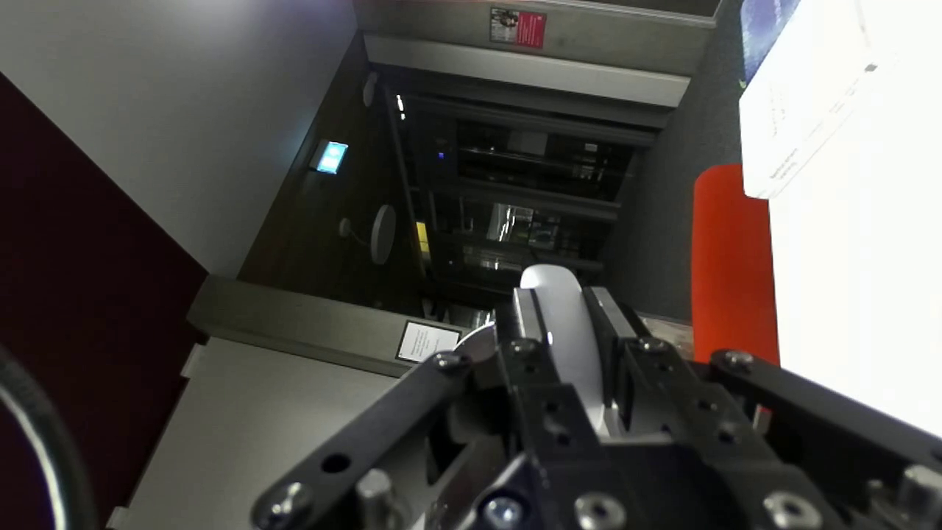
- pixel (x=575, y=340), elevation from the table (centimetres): 28.9
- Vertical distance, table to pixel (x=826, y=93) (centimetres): 3.5
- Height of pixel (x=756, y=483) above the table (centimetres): 26.5
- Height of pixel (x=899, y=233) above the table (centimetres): 0.0
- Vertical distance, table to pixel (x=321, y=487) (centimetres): 33.4
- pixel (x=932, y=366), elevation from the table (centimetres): 0.0
